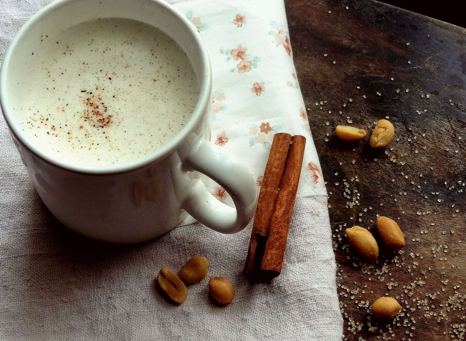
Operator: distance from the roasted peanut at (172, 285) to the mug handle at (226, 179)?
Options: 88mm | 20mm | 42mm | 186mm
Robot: 88mm
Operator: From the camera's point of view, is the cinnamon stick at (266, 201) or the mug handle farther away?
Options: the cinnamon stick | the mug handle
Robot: the cinnamon stick
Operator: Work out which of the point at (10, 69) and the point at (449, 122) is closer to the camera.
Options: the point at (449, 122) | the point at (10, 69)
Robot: the point at (10, 69)
